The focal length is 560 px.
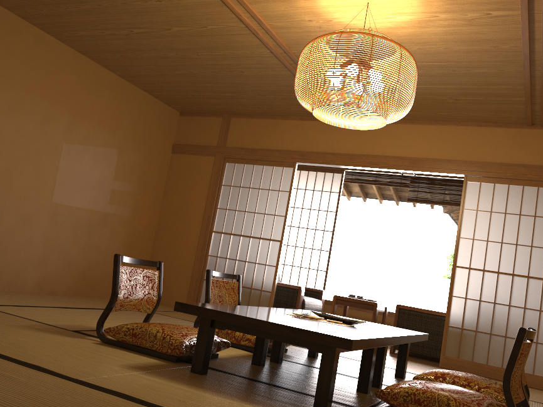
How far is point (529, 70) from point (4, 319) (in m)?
4.18

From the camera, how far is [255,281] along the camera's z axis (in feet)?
31.1

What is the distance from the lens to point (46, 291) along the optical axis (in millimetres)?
5714

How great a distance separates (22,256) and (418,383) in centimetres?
407

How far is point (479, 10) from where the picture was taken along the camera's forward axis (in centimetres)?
361

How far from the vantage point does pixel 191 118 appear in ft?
24.0

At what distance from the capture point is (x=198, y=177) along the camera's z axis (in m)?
7.07

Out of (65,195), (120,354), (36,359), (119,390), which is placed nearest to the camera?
(119,390)

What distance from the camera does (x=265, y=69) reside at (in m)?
5.31

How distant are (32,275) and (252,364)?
2.99 meters

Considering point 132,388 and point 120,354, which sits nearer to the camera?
point 132,388

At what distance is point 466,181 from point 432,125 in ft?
2.31

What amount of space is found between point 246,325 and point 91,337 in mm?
1309

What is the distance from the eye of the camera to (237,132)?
22.8ft

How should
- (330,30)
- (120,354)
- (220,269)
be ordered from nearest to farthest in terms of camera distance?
(120,354) → (330,30) → (220,269)

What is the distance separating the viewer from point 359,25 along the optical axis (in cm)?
410

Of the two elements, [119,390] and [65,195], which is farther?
[65,195]

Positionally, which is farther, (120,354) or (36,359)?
(120,354)

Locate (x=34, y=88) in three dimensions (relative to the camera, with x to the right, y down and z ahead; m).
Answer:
(-2.27, -1.11, 5.35)

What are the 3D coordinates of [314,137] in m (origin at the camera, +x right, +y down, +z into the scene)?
(0.50, -0.78, 6.49)

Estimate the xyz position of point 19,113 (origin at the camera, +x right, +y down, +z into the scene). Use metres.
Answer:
(-2.36, -0.84, 5.22)

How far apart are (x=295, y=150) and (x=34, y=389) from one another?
4772 mm

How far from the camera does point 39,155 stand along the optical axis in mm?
5474
